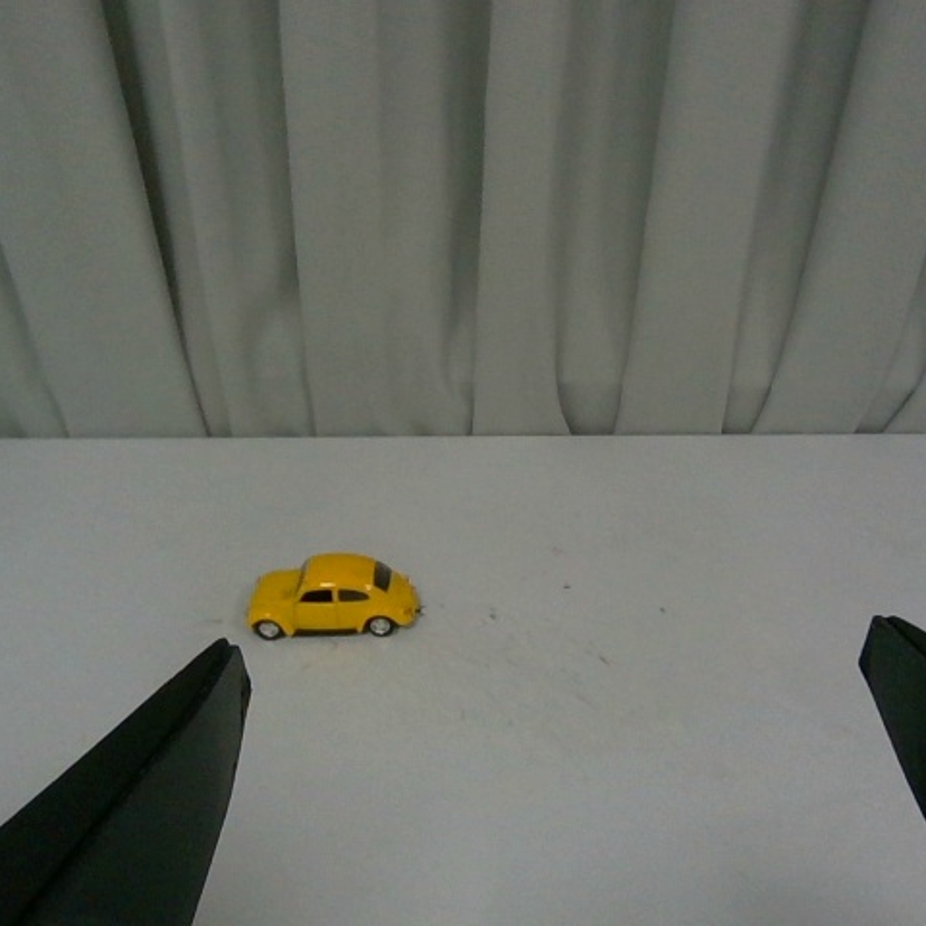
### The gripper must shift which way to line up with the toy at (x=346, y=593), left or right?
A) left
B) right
A) left

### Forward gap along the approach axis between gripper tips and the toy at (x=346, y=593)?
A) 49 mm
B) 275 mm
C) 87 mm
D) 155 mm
B) 275 mm

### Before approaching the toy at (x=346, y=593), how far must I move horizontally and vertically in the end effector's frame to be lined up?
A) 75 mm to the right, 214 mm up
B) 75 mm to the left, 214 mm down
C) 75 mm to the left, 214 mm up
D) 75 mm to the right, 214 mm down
B) 75 mm to the left, 214 mm down

